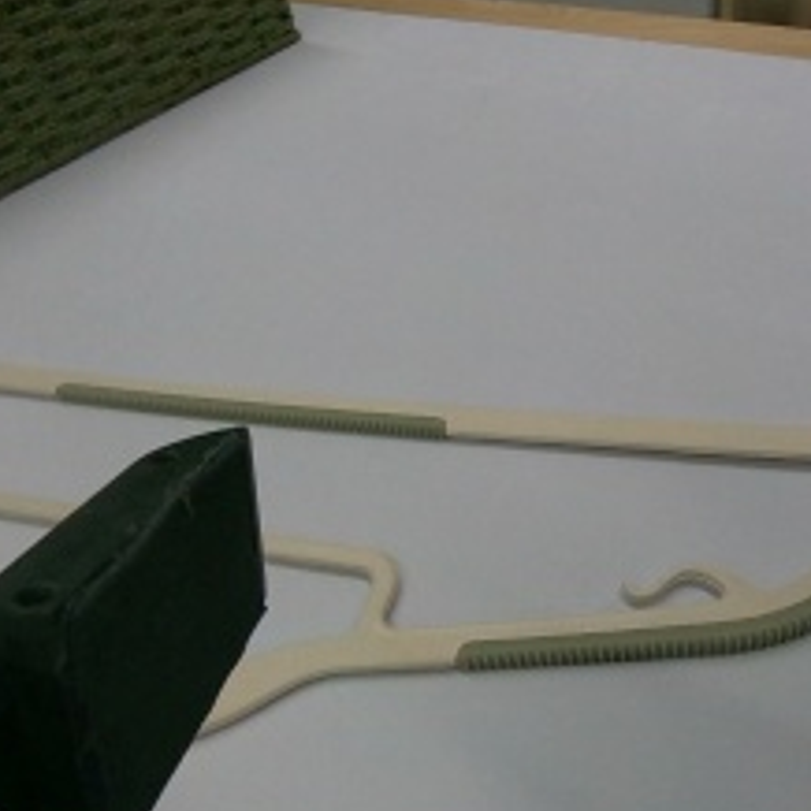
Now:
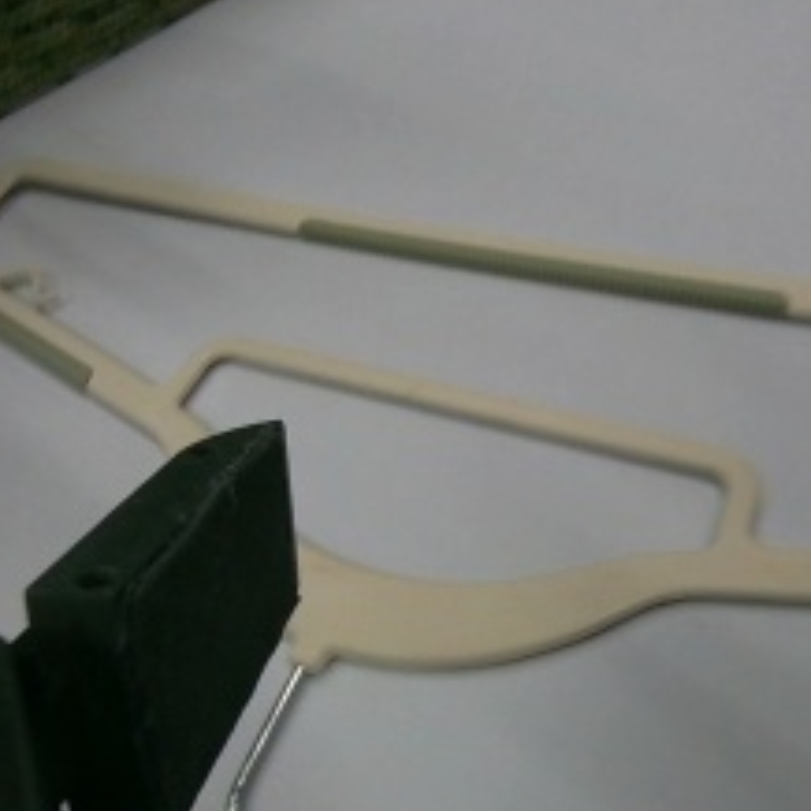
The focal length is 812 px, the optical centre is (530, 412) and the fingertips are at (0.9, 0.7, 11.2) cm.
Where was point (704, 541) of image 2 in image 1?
[348, 627]
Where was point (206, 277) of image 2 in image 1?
out of view
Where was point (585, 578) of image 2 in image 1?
[248, 668]
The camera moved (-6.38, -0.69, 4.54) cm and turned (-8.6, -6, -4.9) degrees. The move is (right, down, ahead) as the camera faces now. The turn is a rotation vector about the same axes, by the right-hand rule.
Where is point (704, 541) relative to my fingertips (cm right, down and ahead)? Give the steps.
Same point in image 1: (348, 627)
Lens distortion: small
Without the rotation = (348, 627) rotated by (8.6, 6, 4.9) degrees = (427, 486)
Parallax in x = 427 − 704 = -277 px
Pixels from centre = 427 − 530 = -103 px
Depth = (focal length × move right − pixels from centre × move ahead) ÷ parallax = (812 × (-6.38) − (-103) × 4.54) ÷ (-277) = (-5180.56 − (-467.62)) ÷ (-277) = -4712.94 ÷ (-277) = 17.0 cm
Right of the camera = (x − centre x) × depth ÷ focal length = (704 − 530) × 17.0 ÷ 812 = 3.6 cm
Down from the camera = (y − centre y) × depth ÷ focal length = (541 − 412) × 17.0 ÷ 812 = 2.7 cm
Offset = (right, down, depth) − fingertips = (3.6, 2.7, 17.0) − (0.9, 0.7, 11.2) = (2.7, 2.0, 5.8) cm
Would closing now pinch that exact spot? no
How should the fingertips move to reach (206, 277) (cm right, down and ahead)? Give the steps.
Same point in image 1: out of view, so can't triangulate
Depth by eye ≈ 24.6 cm
Right of the camera = (x − centre x) × depth ÷ focal length = (206 − 530) × 24.6 ÷ 812 = -9.8 cm
Down from the camera = (y − centre y) × depth ÷ focal length = (277 − 412) × 24.6 ÷ 812 = -4.1 cm
Offset = (right, down, depth) − fingertips = (-9.8, -4.1, 24.6) − (0.9, 0.7, 11.2) = (-10.7, -4.8, 13.4) cm
Would closing now pinch that exact spot? no
